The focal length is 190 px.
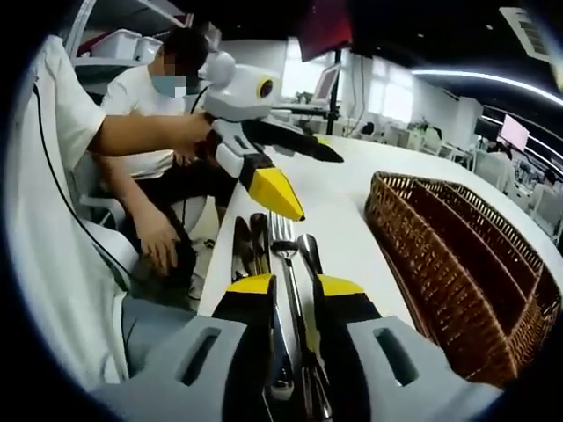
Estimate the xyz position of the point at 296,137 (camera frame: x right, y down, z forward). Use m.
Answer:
(0.008, -0.082, 0.246)

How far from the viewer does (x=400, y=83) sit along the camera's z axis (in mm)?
3263

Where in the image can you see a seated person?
(149,97)

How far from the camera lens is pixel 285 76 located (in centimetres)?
332.3

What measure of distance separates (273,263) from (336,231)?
8.7 centimetres

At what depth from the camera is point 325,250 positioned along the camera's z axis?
7.05 inches

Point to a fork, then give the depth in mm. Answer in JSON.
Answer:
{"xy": [283, 237], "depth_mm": 183}

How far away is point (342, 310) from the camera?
6.9 centimetres

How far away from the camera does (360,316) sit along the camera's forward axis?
6.4 centimetres

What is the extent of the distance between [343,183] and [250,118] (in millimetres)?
206

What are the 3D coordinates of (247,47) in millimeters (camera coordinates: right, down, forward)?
(-945, -3288, 3003)

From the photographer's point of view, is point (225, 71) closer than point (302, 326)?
No

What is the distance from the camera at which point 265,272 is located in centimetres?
14.4

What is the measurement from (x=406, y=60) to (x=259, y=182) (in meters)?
4.965

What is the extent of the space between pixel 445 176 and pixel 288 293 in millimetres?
686

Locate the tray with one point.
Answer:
(457, 255)

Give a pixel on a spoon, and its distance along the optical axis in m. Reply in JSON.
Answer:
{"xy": [308, 251], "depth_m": 0.172}

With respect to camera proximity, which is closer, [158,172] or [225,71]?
[225,71]

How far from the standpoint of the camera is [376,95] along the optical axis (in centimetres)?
344.6

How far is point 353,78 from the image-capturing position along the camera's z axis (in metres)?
3.299

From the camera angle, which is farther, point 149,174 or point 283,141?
point 149,174
